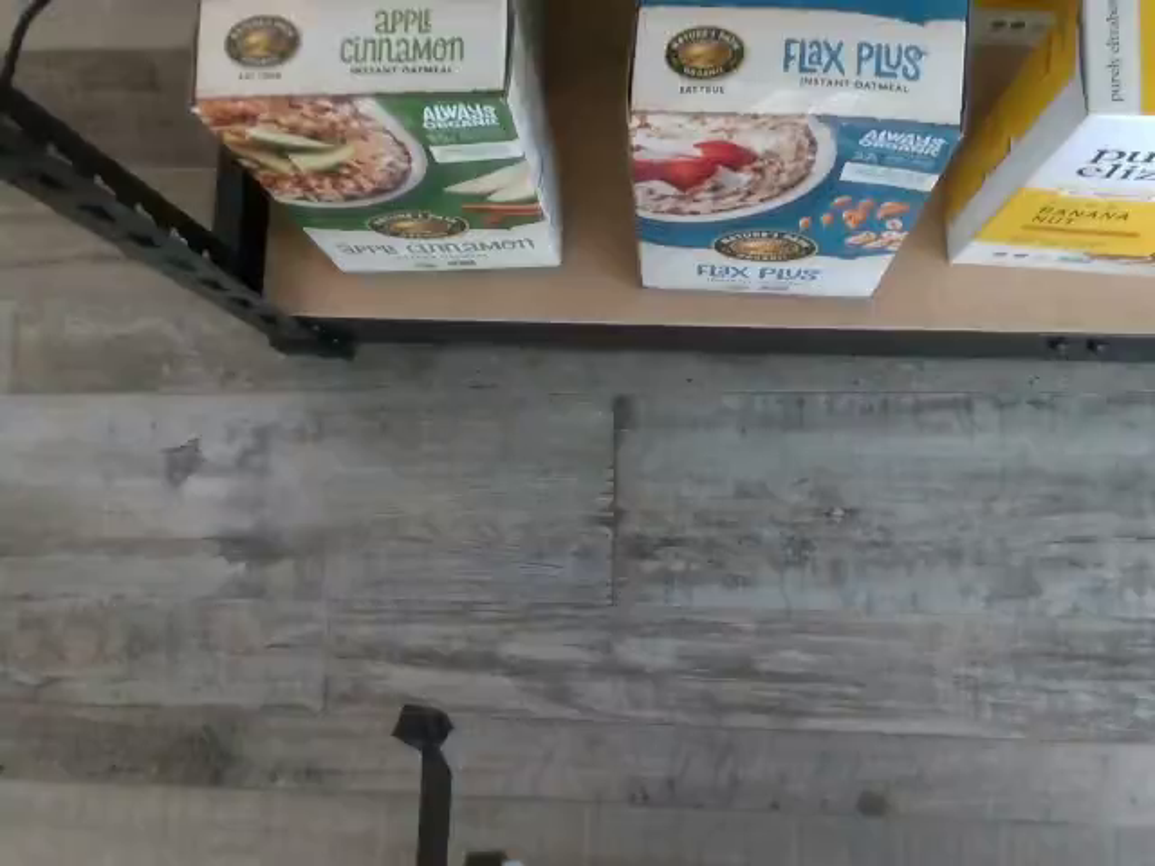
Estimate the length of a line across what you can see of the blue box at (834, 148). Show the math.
Real size ≈ 12.4 cm
Endpoints: (628, 148), (955, 148)
Size in the image = 955 − 628 = 327 px
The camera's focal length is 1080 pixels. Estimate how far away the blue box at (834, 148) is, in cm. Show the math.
Distance from the camera = focal length × real size / size in the image = 1080 × 12.4 / 327 = 41.0 cm
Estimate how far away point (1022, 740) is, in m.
0.64
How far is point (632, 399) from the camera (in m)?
0.68
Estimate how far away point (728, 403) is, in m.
0.68
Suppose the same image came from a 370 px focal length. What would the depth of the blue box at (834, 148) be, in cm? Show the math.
Distance from the camera = focal length × real size / size in the image = 370 × 12.4 / 327 = 14.0 cm
